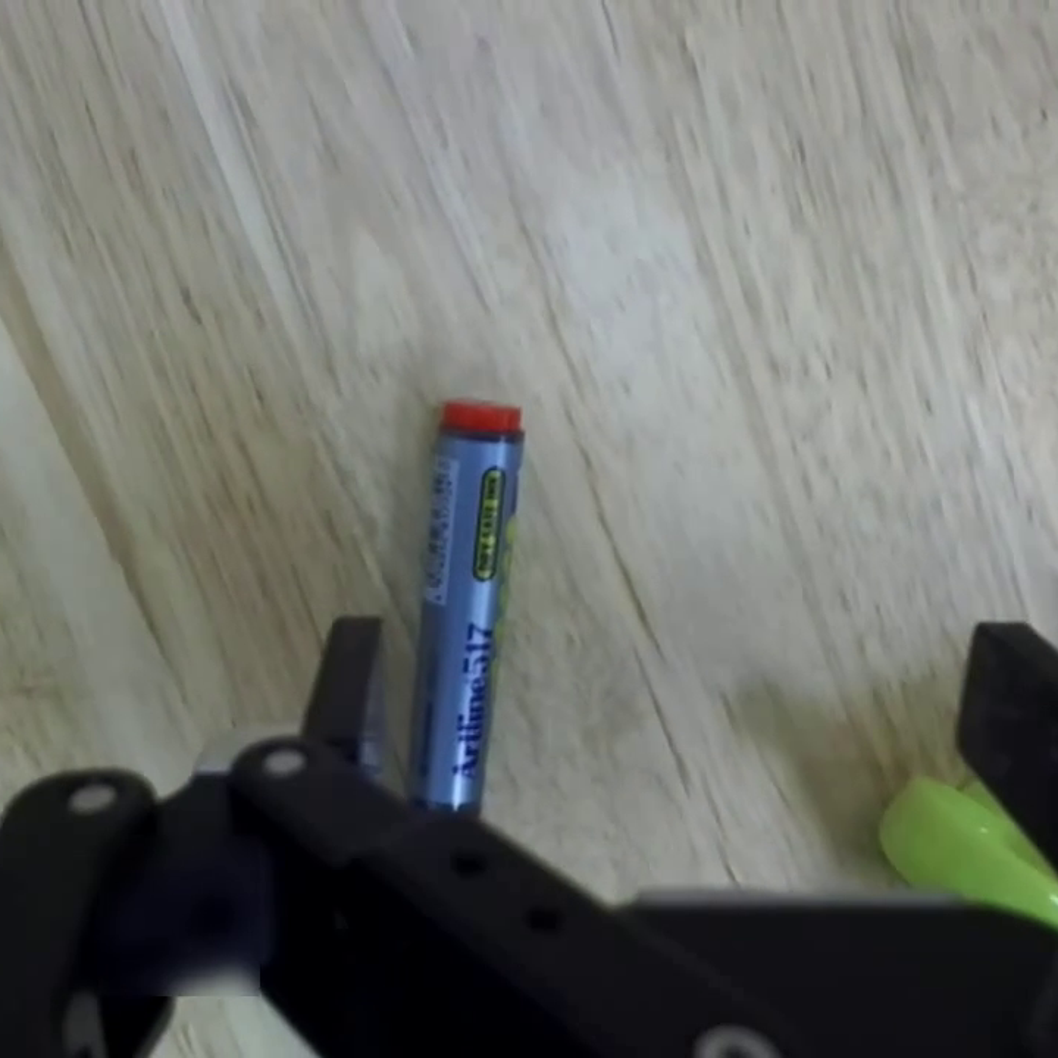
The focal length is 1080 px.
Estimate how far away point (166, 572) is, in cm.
24.3
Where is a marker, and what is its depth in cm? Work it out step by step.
Position in the image: (465, 619)
Edge pixels: (424, 602), (500, 610)
Apparent size = sqrt((500 - 424)^2 + (610 - 602)^2) = 76 px
Real size: about 1.7 cm
Depth = focal length * real size / apparent size = 1080 * 1.7 / 76 = 24.2 cm
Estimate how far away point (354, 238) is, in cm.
23.3
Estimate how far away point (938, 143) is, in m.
0.24
